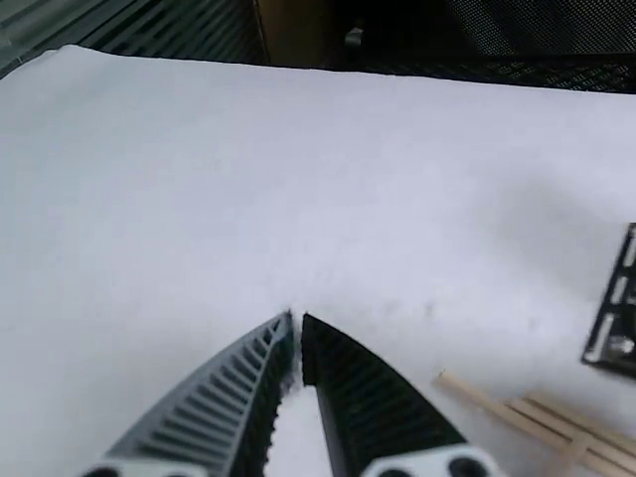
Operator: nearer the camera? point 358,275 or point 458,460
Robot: Point 458,460.
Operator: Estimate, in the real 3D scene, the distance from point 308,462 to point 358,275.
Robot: 109 mm.
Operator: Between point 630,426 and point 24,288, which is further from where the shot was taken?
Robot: Point 24,288.
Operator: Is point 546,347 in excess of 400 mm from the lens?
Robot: Nope.
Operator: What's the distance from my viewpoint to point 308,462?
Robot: 206 mm.
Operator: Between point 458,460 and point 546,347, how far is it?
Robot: 186 mm.
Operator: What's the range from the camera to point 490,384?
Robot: 224 mm.
